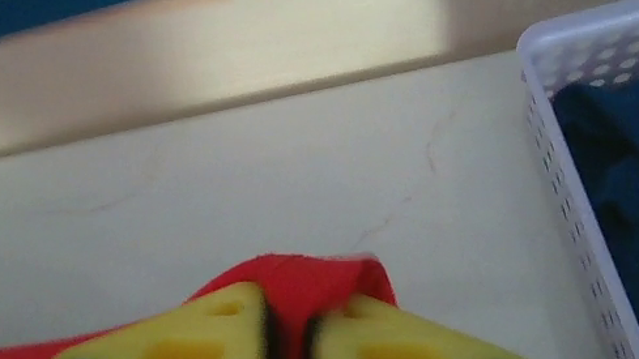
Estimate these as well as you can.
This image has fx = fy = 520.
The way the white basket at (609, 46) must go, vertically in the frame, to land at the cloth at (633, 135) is down.
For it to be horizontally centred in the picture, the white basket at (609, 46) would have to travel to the left.
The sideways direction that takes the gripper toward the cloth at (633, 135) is right.
